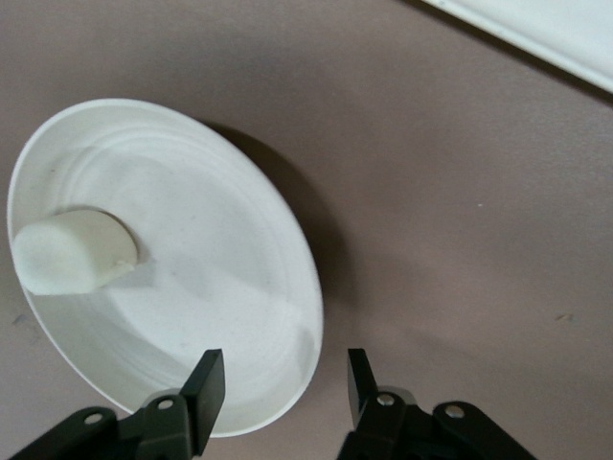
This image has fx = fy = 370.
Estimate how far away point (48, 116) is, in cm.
22.2
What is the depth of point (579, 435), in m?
0.182
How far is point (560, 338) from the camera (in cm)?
17.0
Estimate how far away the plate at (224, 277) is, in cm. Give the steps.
Actual size ≈ 19.2 cm
Edges: (48, 121), (282, 413)
Size in the image = √((282 - 48)² + (413 - 121)²) = 374 px
Distance from the camera = focal length · actual size / size in the image = 370 · 19.2 / 374 = 19.0 cm
